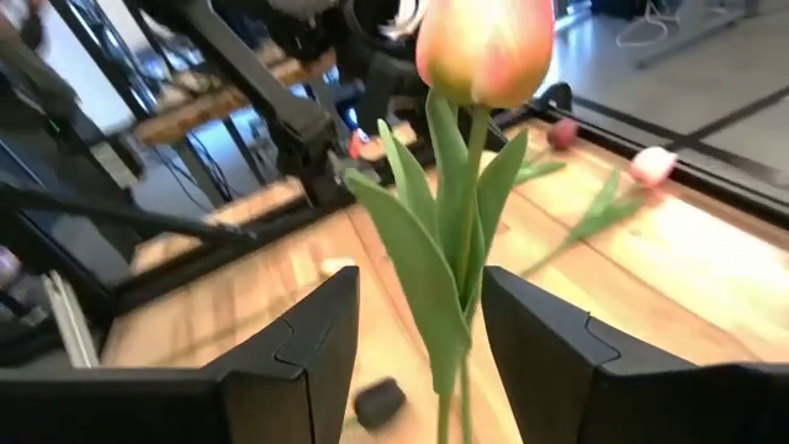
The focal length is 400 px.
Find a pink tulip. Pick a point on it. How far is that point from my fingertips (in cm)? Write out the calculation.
Where the fingertips would meet: pixel (431, 287), depth ~ 10.9 cm
Pink tulip: pixel (485, 45), depth ~ 12.7 cm
Forward = object depth - fingertip depth = 12.7 - 10.9 = 1.8 cm
Right of the fingertips ~ 1.9 cm
Down from the fingertips ~ -7.4 cm
Total distance = sqrt(forward**2 + right**2 + down**2) = sqrt(1.8**2 + 1.9**2 + (-7.4)**2) = 7.8 cm
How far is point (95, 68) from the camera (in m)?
1.580
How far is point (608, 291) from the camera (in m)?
0.378
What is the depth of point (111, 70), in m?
1.591
